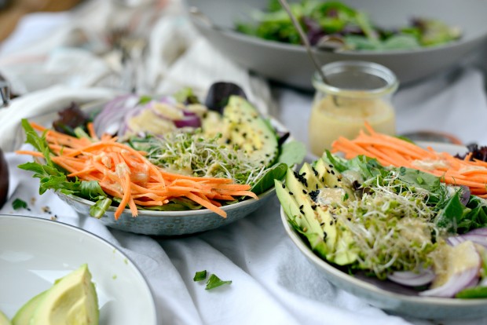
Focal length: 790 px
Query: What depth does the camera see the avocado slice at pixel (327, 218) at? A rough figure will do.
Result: 52 centimeters
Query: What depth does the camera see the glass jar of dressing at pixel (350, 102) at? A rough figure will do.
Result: 70 centimeters
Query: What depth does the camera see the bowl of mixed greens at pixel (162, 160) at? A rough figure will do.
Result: 60 centimeters
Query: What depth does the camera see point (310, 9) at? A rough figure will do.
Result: 92 centimeters
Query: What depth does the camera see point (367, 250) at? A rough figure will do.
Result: 49 centimeters
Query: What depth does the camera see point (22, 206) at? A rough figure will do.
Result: 63 centimeters
